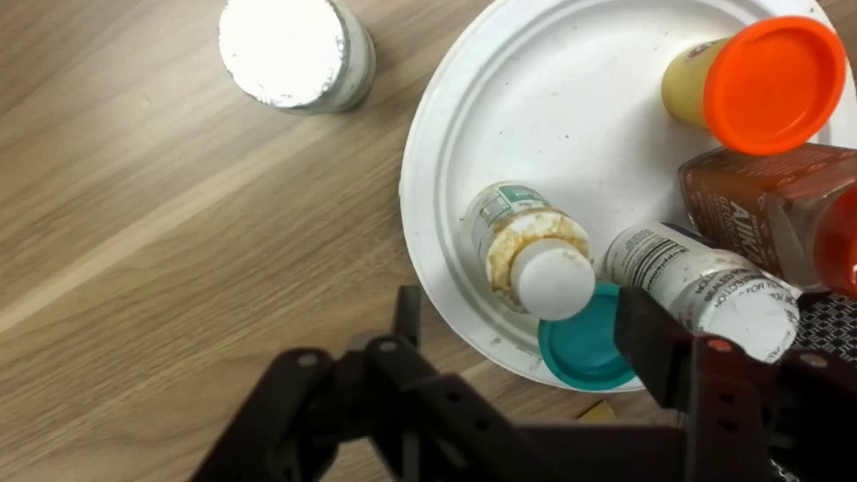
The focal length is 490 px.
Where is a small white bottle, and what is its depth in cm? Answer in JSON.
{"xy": [531, 242], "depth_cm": 17.6}
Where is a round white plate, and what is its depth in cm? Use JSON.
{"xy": [543, 116], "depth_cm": 23.9}
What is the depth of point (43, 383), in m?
0.28
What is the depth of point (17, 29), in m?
0.23
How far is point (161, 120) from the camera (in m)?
0.24
